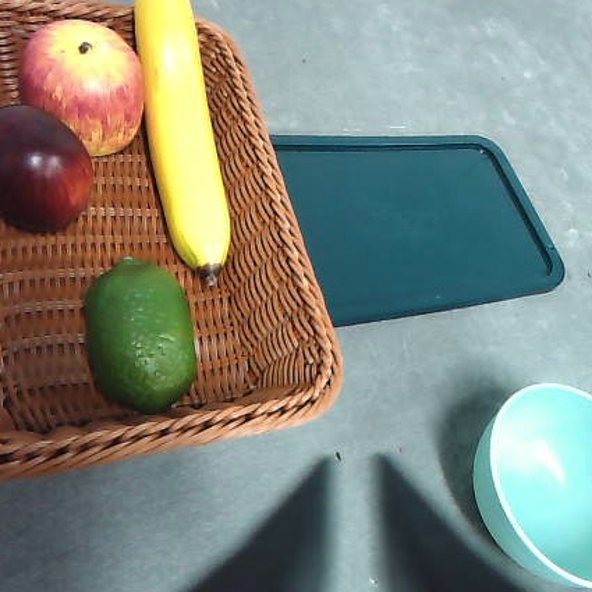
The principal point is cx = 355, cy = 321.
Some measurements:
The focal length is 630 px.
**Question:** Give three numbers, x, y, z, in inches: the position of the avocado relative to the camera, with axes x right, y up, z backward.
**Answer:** (-4.1, -0.3, -12.2)

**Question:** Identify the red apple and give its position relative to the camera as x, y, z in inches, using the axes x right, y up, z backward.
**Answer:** (-5.9, 5.6, -13.8)

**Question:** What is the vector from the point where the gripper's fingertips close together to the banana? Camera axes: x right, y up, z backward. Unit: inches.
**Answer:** (-4.2, 5.9, -10.3)

